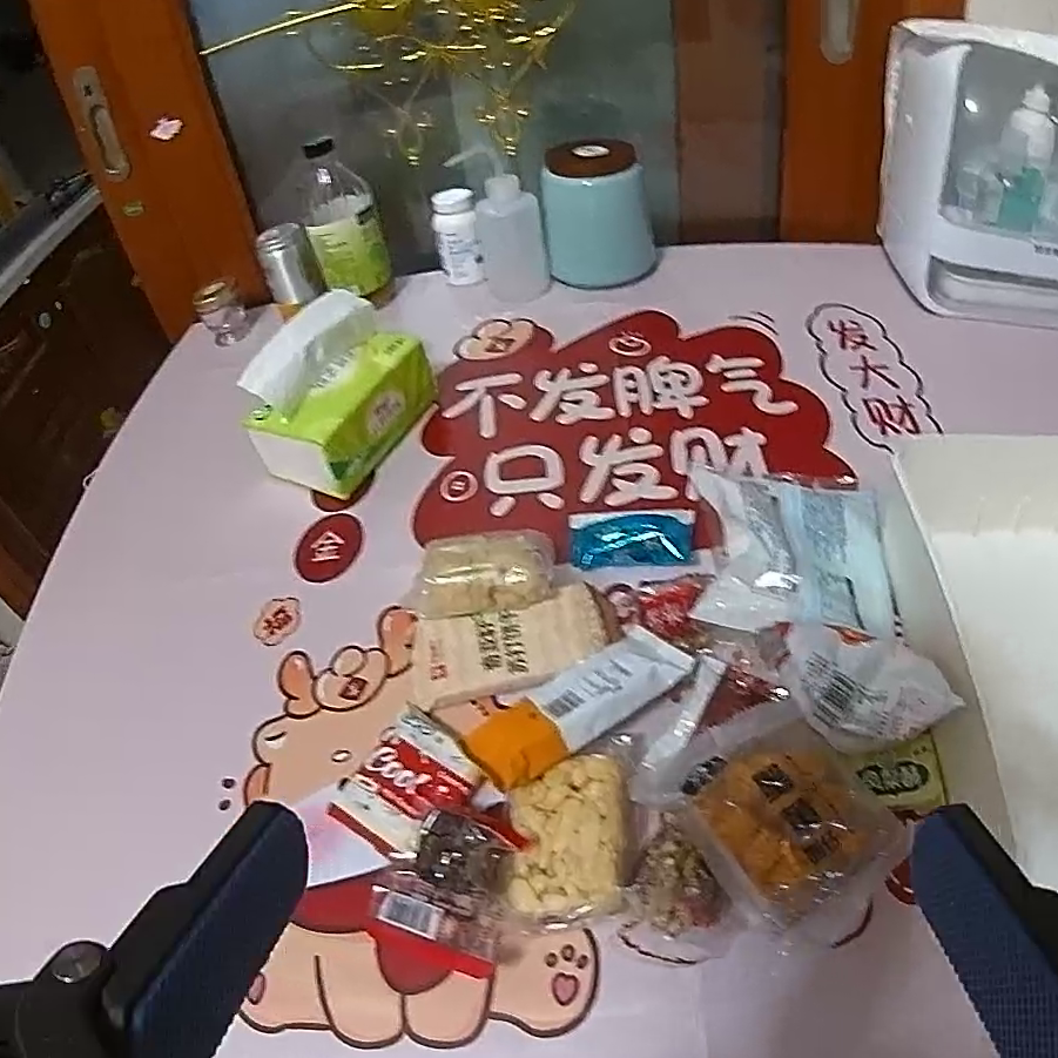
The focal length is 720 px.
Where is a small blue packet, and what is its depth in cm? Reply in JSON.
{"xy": [621, 538], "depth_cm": 46.2}
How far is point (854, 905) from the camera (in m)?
0.31
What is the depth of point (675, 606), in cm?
41.2
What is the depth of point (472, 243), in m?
0.66
